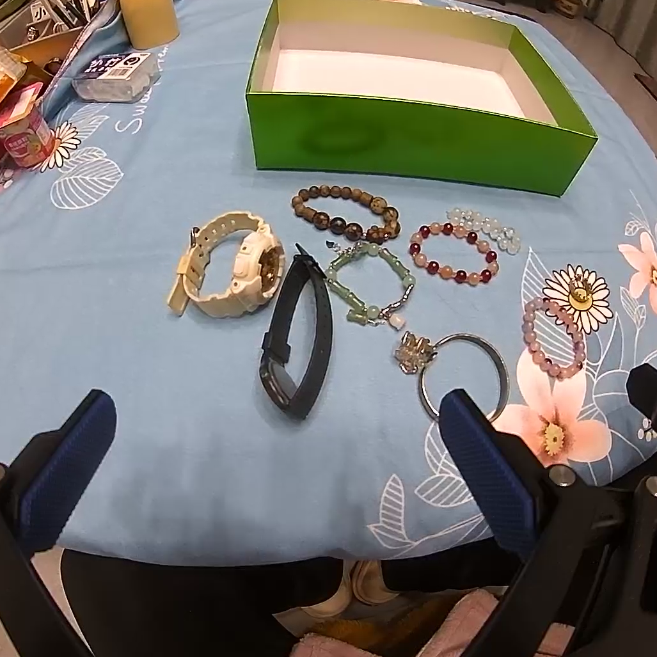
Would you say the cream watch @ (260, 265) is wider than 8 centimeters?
No
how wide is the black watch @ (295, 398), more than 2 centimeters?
Yes
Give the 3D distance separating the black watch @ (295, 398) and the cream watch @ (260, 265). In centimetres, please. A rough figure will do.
8
